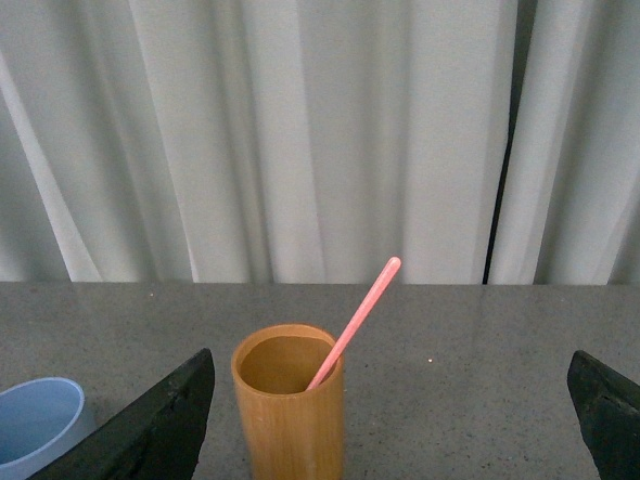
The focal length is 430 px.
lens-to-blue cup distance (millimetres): 339
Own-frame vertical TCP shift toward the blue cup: down
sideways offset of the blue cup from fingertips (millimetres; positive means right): -247
